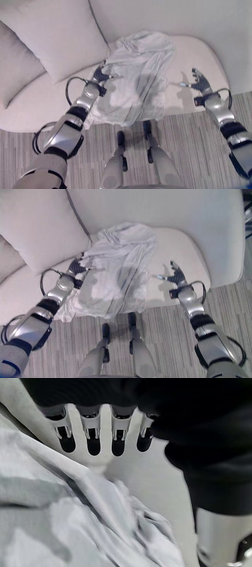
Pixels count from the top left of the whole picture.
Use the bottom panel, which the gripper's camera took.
1. How far away does point (126, 423) sit from the point where this was shot?
15.1 cm.
2. what is the distance from camera to point (12, 401) minus the distance to point (30, 566)
8.6 cm.
3. How far into the scene is point (224, 556), counting from the camera?
6.9 cm.
4. nearer the camera? point (57, 427) or point (113, 383)
Point (113, 383).
